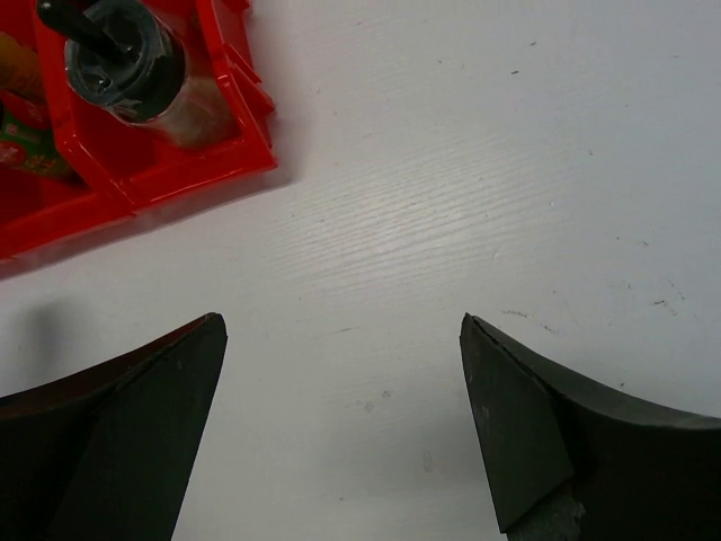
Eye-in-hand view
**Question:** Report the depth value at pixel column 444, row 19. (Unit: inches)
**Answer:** 12.1 inches

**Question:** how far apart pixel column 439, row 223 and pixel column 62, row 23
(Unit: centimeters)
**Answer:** 23.2 centimeters

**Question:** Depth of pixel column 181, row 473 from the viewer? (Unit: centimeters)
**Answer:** 11.4 centimeters

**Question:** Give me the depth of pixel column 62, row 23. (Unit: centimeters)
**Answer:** 20.7 centimeters

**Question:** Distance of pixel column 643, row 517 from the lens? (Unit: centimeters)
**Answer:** 6.2 centimeters

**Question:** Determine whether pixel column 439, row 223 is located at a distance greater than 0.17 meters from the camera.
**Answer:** Yep

